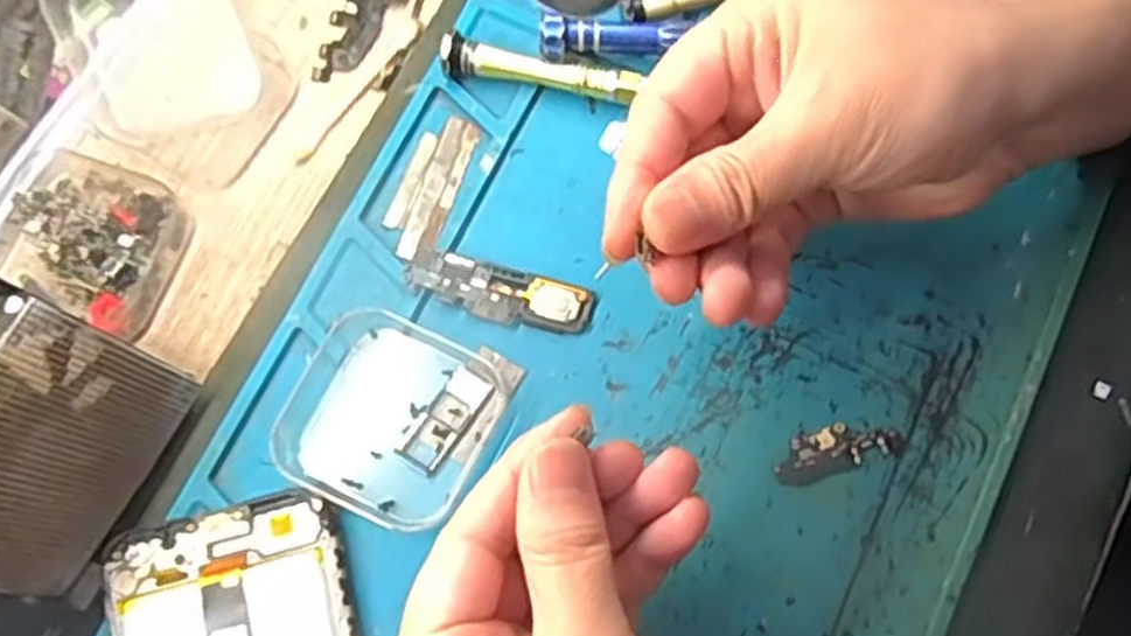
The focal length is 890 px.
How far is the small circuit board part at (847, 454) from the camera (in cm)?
29.8
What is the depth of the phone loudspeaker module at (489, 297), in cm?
31.1
